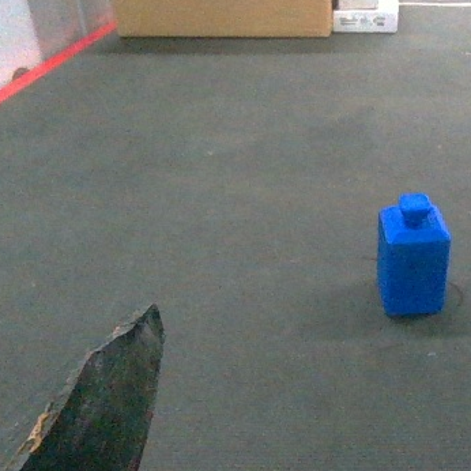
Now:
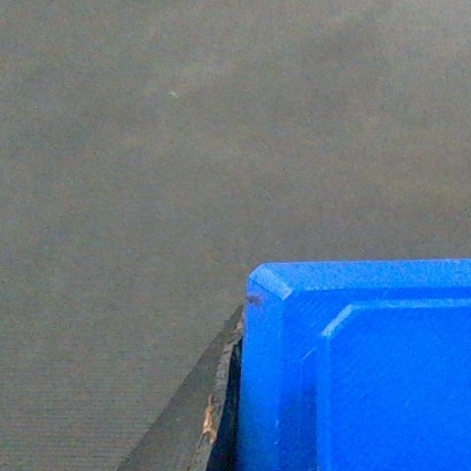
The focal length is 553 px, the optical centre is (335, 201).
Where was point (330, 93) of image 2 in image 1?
[331, 159]
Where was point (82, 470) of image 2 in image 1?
[167, 364]
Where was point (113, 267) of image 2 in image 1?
[174, 253]
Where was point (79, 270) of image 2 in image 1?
[146, 254]
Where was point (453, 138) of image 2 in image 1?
[424, 188]
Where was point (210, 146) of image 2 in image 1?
[241, 186]
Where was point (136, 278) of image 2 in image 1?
[194, 260]
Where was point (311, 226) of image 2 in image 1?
[325, 233]
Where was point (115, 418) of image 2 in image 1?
[188, 336]
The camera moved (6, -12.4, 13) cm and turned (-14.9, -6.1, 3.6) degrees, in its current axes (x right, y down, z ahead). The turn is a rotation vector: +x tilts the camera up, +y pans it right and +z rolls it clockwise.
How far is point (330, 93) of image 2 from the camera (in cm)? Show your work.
Same point in image 1: (331, 159)
Lens distortion: small
Corrected for the turn = (331, 159) rotated by (14.9, 6.1, -3.6) degrees = (384, 6)
Disparity in y = 6 − 93 = -87 px
Pixels from centre = 6 − 201 = -195 px
Depth = (focal length × move down − pixels from centre × move ahead) / disparity = (553 × (-12.4) − (-195) × 13) / (-87) = (-6857.2 − (-2535)) / (-87) = -4322.2 / (-87) = 49.7 cm
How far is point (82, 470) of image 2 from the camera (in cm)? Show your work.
Same point in image 1: (167, 364)
Lens distortion: small
Corrected for the turn = (167, 364) rotated by (14.9, 6.1, -3.6) degrees = (241, 221)
Disparity in y = 221 − 470 = -249 px
Pixels from centre = 221 − 201 = 20 px
Depth = (focal length × move down − pixels from centre × move ahead) / disparity = (553 × (-12.4) − 20 × 13) / (-249) = (-6857.2 − 260) / (-249) = -7117.2 / (-249) = 28.6 cm
